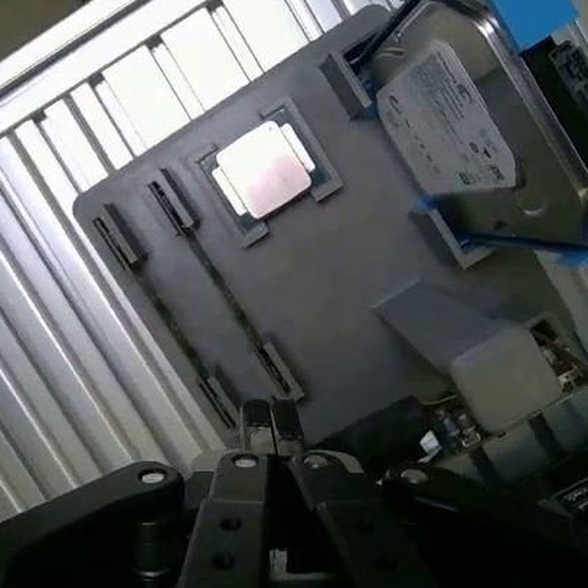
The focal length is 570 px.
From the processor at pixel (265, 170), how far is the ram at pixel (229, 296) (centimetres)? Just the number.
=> 7.3
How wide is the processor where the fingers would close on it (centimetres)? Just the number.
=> 4.5
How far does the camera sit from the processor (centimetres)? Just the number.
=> 30.2
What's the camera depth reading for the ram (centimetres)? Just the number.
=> 32.1
